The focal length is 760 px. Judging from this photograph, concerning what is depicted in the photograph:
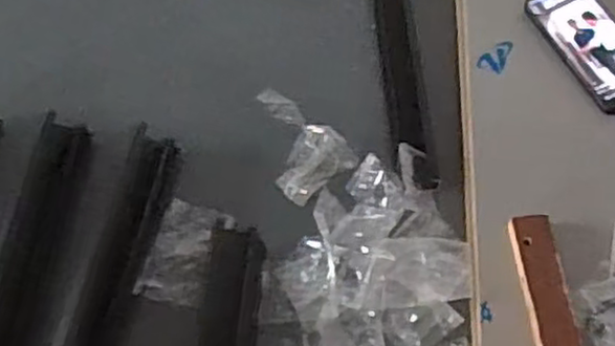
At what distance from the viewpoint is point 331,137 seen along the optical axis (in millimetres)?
752

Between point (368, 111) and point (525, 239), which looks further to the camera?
point (368, 111)

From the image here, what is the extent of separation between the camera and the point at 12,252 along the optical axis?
2.263ft

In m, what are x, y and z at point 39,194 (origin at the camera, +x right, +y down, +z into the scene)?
(-0.244, 0.019, 0.735)

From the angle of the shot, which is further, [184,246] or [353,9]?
[353,9]

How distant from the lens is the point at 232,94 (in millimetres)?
840

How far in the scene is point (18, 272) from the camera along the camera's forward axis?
2.238ft

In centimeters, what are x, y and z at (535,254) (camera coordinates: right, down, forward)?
(19.3, 6.9, 63.0)

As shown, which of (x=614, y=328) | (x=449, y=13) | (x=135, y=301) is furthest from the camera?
(x=449, y=13)

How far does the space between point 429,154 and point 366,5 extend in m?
0.20

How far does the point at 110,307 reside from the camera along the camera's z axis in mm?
674

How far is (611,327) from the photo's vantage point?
0.60 m

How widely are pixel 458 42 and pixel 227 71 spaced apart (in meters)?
0.26

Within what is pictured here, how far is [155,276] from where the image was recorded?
70.3 centimetres

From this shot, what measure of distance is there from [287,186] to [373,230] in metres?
0.10

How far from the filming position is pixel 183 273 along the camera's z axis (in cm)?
71.3

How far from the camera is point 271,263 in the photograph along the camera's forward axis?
709 mm

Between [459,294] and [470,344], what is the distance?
0.144 ft

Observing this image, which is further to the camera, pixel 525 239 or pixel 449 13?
pixel 449 13

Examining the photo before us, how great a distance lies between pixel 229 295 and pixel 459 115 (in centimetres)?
29.5

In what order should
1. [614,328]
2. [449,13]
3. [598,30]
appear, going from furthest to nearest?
[449,13]
[598,30]
[614,328]

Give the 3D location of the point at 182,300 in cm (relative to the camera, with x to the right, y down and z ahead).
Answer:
(-11.1, 11.4, 70.8)

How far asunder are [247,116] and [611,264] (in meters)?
0.40
